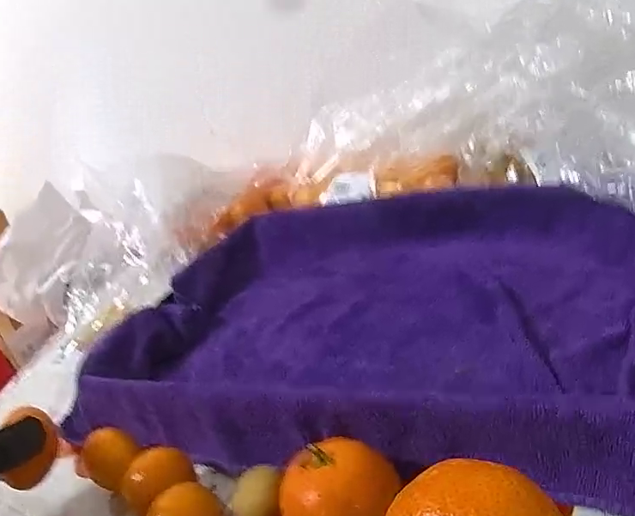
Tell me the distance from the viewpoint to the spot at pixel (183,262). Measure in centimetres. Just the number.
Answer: 49.1
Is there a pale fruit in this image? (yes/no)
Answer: yes
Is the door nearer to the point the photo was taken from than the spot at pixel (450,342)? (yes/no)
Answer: door not visible
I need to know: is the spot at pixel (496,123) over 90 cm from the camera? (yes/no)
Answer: no
